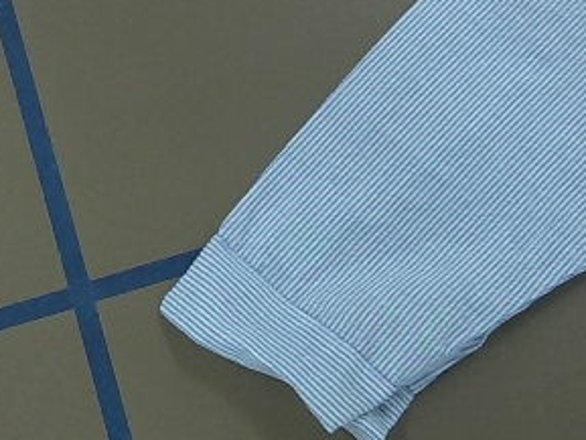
Checking: how far is the spot at (126,215) from my camera right now?
A) 263 mm B) 436 mm
B) 436 mm

How far is the spot at (434,205) from where the picture was taken?
A) 292 mm B) 442 mm
B) 442 mm

How far does the spot at (226,292) lie from the point of view of this shot?
A) 424 mm B) 1149 mm C) 698 mm
A) 424 mm

Depth of the spot at (39,347) from the viewer?
A) 675 mm B) 168 mm C) 267 mm D) 424 mm
D) 424 mm

What is the depth value of the spot at (384,124)?
A) 744 mm B) 1237 mm C) 269 mm D) 447 mm
D) 447 mm

Find the depth of the spot at (428,142).
A) 980 mm B) 446 mm
B) 446 mm

Give me the range from the camera to the spot at (90,311).
A) 428 mm B) 690 mm
A) 428 mm

